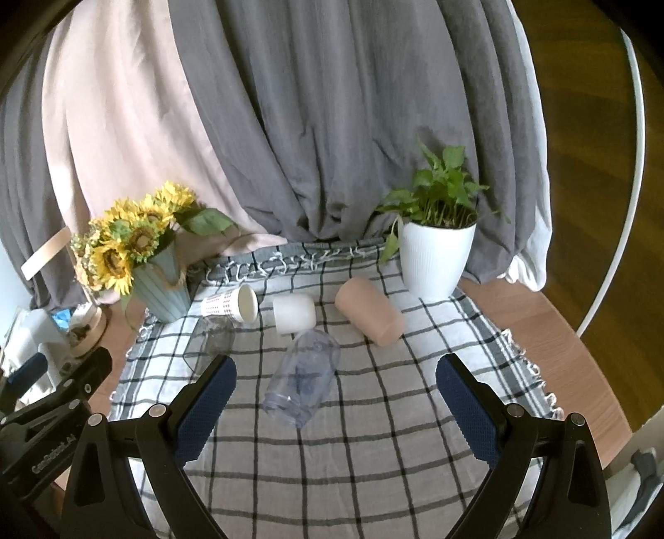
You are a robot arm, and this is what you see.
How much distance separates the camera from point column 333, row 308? 18.1 in
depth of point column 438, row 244 14.5 in
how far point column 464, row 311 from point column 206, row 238 22.3 in
